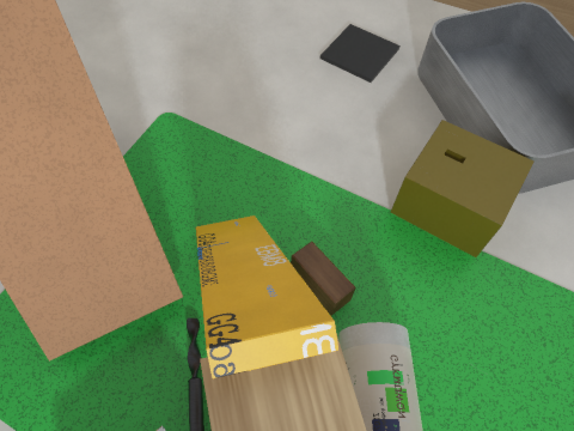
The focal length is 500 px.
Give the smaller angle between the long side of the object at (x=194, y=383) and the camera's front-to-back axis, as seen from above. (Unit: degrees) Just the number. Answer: 11
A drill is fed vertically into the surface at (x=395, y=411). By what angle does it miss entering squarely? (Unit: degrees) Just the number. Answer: 8
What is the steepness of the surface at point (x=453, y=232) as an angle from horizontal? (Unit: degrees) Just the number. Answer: 90
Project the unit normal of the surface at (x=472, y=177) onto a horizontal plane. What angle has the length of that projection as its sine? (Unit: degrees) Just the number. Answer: 0
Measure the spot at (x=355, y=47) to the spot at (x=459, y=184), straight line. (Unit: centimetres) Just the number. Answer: 24
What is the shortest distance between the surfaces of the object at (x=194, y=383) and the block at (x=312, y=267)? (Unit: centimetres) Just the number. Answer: 9
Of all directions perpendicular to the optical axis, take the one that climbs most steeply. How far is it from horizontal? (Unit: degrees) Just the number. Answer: 31
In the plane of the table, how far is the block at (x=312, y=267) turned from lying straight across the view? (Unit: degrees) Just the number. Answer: 51
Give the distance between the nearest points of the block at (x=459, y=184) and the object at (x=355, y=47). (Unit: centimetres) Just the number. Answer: 11
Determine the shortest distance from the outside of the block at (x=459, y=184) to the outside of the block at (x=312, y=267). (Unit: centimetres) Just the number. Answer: 9
